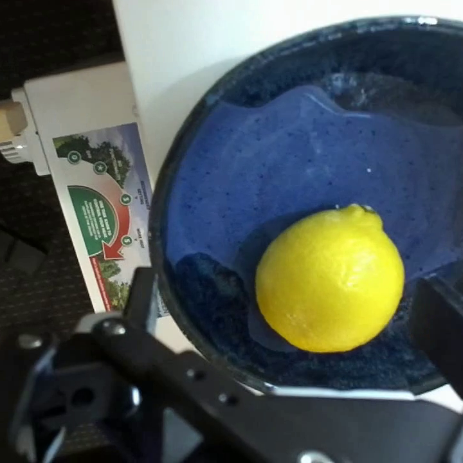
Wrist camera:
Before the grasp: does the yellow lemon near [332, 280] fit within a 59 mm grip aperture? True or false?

False.

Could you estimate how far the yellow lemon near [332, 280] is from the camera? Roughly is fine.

23 cm.

